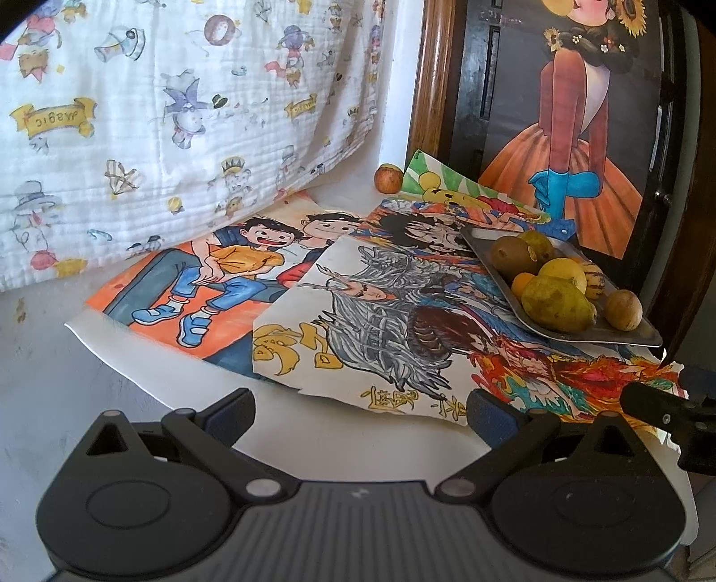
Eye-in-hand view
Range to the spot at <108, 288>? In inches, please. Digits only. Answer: 9.1
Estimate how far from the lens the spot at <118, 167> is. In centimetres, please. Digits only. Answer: 19.3
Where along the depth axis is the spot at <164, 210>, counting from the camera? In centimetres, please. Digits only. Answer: 25.0
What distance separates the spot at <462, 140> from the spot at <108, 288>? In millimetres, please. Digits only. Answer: 975
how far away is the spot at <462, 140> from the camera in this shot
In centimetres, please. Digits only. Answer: 88.1
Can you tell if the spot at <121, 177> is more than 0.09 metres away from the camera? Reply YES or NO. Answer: YES
